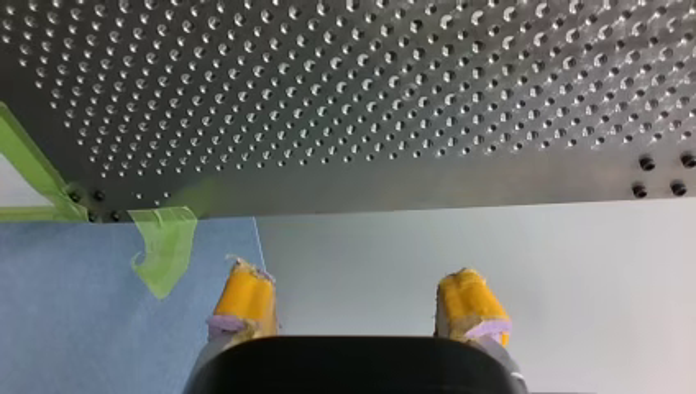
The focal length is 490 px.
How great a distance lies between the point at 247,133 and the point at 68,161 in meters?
0.189

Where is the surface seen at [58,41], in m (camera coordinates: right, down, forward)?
(-0.222, -0.129, 0.377)

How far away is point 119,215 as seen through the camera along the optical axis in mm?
520

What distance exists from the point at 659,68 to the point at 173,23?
337 mm

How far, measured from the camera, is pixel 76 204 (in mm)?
516

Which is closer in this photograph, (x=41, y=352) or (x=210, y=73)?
(x=210, y=73)

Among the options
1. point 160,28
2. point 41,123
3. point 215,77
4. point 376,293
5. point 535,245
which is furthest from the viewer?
point 376,293

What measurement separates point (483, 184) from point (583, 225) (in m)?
0.470

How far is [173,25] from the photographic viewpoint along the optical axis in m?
0.356

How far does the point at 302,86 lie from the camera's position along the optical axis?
1.242 ft

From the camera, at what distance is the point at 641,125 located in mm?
372

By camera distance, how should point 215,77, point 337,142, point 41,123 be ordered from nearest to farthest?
1. point 215,77
2. point 337,142
3. point 41,123

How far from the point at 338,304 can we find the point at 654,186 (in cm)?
59.5

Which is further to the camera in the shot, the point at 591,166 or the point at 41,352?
the point at 41,352

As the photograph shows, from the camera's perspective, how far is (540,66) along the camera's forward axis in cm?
34.7

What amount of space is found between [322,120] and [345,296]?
0.550 meters

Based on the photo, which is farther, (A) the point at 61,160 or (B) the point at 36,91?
(A) the point at 61,160

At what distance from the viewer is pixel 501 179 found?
0.422m

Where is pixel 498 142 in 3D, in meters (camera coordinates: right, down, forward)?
(0.118, -0.055, 0.394)

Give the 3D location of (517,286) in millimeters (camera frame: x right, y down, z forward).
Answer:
(288, 130, 851)

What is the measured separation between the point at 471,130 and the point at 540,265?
52.7 cm

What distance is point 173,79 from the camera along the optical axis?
1.275ft

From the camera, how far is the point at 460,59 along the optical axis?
351mm
